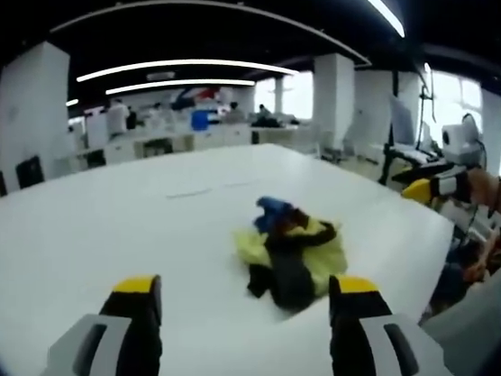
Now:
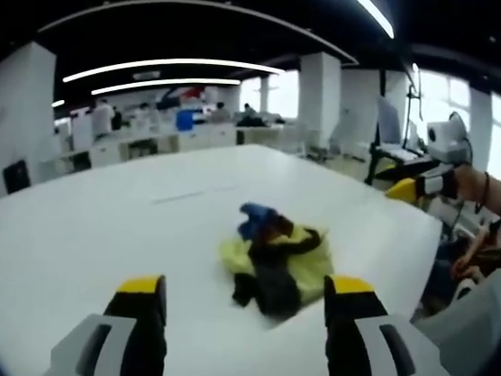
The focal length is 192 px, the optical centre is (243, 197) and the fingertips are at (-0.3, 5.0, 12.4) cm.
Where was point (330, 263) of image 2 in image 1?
[343, 256]
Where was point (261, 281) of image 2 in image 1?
[277, 272]
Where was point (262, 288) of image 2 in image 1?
[278, 278]
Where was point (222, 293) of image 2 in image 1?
[236, 284]
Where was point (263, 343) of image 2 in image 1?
[275, 335]
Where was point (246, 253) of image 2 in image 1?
[262, 245]
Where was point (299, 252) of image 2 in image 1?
[314, 243]
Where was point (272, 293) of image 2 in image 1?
[287, 284]
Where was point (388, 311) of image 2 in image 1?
[393, 311]
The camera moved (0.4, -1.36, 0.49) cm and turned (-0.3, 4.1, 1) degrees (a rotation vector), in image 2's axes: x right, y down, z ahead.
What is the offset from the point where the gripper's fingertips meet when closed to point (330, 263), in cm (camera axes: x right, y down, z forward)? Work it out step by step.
In image 1: (343, 256)
Lens distortion: large, but it has little effect on this depth
Without the rotation = (343, 256) rotated by (0.3, -4.1, -1) degrees = (327, 251)
Disparity in y = 251 − 263 = -12 px
Pixels from centre = 251 − 197 = 54 px
Depth = (focal length × move down − pixels from centre × move ahead) ÷ disparity = (192 × (-1.36) − 54 × 0.49) ÷ (-12) = (-261.12 − 26.46) ÷ (-12) = -287.58 ÷ (-12) = 24.0 cm
Right of the camera ≈ 12.3 cm
Down from the camera ≈ 9.3 cm
From the fingertips = (right, down, depth) − fingertips = (12.3, 9.3, 24.0) − (-0.3, 5.0, 12.4) = (12.6, 4.3, 11.6) cm
Between the fingers? no
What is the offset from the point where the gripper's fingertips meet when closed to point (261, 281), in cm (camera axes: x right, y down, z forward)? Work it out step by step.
In image 1: (277, 272)
Lens distortion: too large to triangulate
Depth ≈ 22.3 cm
Right of the camera ≈ 2.3 cm
Down from the camera ≈ 10.5 cm
From the fingertips = (right, down, depth) − fingertips = (2.3, 10.5, 22.3) − (-0.3, 5.0, 12.4) = (2.6, 5.5, 9.9) cm
Between the fingers? no
